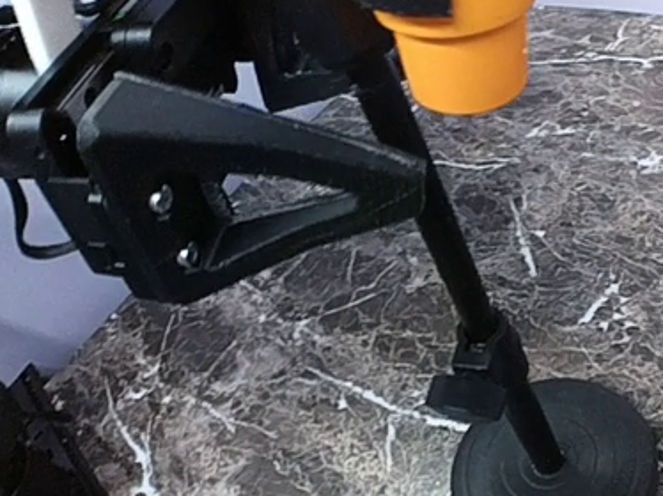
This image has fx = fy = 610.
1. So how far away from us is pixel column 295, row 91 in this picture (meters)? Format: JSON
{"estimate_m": 0.21}
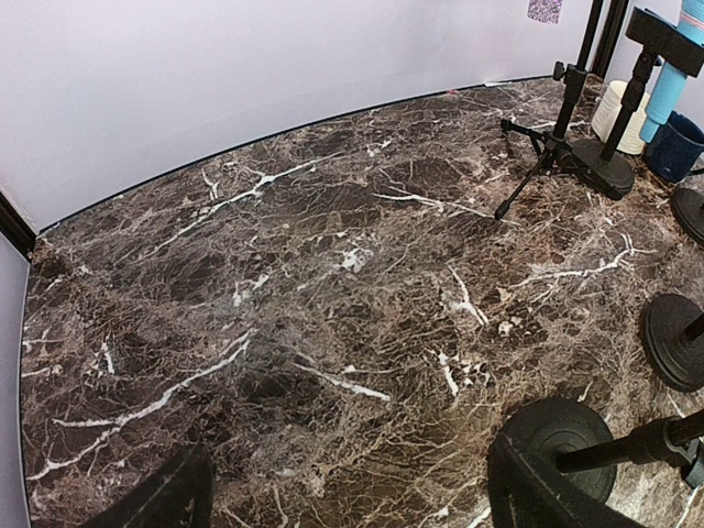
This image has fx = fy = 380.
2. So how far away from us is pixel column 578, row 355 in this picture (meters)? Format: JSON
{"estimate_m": 0.29}
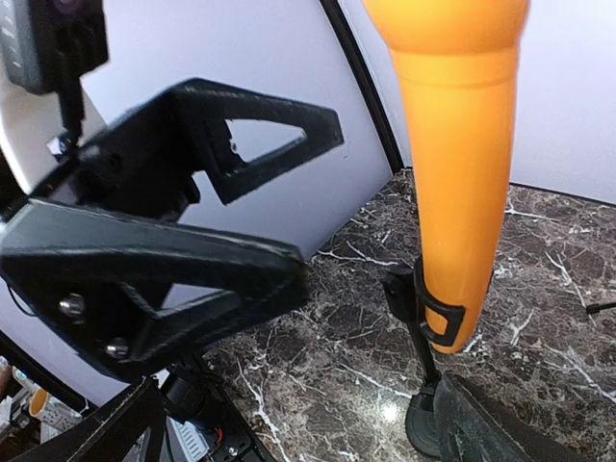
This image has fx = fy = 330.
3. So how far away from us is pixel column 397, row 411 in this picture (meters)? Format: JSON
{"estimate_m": 0.40}
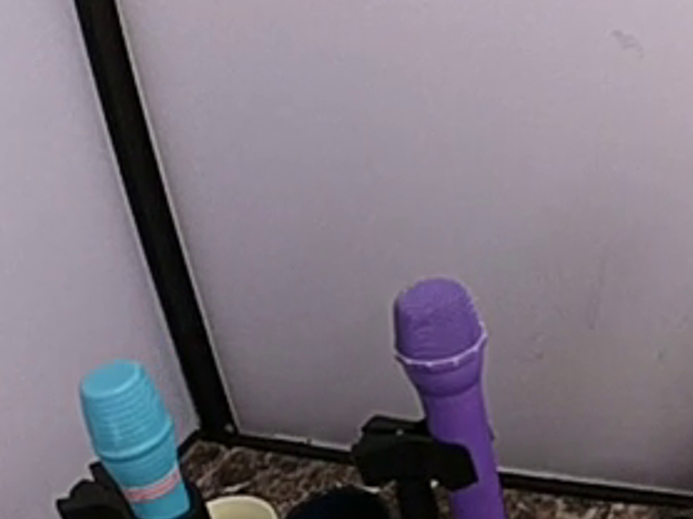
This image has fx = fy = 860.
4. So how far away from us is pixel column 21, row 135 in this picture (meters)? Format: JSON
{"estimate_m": 0.76}
